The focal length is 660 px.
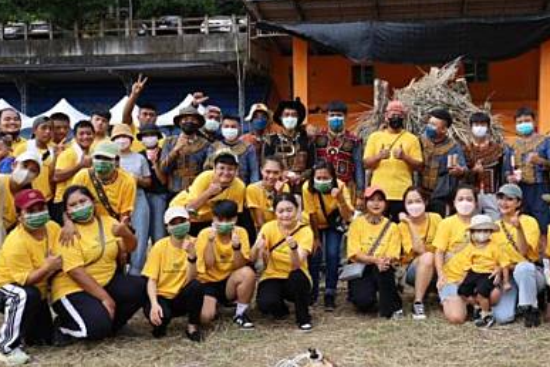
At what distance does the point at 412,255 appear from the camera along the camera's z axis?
560cm

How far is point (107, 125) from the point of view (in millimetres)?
6624

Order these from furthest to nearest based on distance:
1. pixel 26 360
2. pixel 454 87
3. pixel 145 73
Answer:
1. pixel 145 73
2. pixel 454 87
3. pixel 26 360

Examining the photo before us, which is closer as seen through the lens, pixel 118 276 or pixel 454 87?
pixel 118 276

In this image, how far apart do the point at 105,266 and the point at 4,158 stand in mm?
1375

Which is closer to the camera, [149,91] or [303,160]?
[303,160]

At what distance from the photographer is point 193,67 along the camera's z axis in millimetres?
20931

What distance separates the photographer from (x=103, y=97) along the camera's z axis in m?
23.9

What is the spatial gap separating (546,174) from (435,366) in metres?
3.03

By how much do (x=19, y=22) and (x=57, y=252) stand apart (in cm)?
2831

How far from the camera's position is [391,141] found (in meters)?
6.13

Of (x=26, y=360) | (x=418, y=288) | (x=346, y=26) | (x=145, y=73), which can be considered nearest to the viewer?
(x=26, y=360)

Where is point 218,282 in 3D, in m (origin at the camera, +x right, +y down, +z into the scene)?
(-0.44, 0.76, 5.17)

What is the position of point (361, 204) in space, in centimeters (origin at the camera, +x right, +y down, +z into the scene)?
(80, 19, 606)

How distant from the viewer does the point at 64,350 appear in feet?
15.5

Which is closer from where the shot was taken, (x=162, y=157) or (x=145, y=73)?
(x=162, y=157)

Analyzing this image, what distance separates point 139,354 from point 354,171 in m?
2.93

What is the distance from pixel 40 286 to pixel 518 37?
39.8 feet

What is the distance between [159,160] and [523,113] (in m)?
3.74

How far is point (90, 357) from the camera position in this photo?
4540mm

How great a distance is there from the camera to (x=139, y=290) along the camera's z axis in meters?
4.93

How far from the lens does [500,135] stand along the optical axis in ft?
26.2

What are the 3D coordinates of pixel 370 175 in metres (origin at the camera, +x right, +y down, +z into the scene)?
(0.93, -0.08, 6.38)
